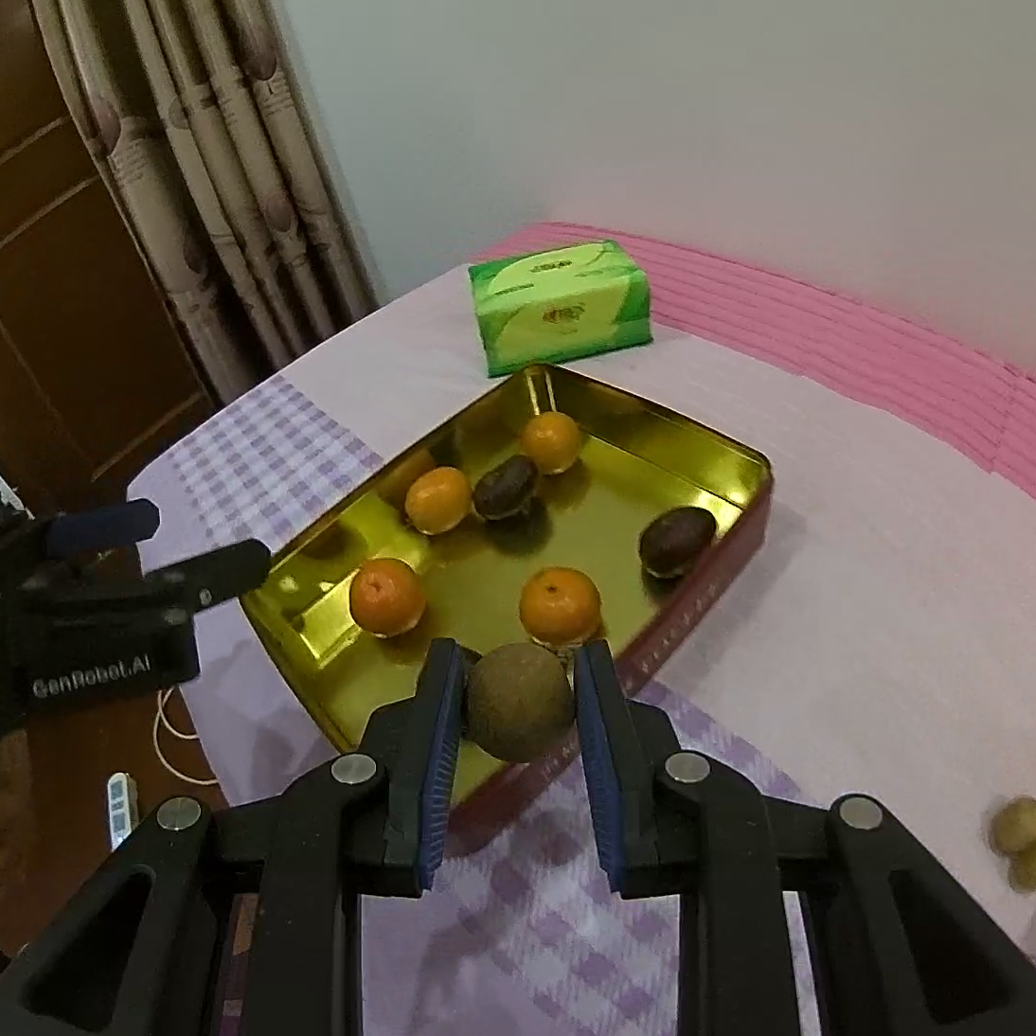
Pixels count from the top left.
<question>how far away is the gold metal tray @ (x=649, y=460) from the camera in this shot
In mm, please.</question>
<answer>347 mm</answer>
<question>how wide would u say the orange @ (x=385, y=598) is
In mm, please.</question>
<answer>38 mm</answer>
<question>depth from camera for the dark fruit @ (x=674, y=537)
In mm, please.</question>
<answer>273 mm</answer>
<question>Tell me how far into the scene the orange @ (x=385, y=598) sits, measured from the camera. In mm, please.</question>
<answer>283 mm</answer>
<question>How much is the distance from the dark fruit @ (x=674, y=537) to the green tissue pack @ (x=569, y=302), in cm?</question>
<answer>21.6 cm</answer>
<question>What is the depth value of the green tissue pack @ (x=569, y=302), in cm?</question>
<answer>40.9 cm</answer>
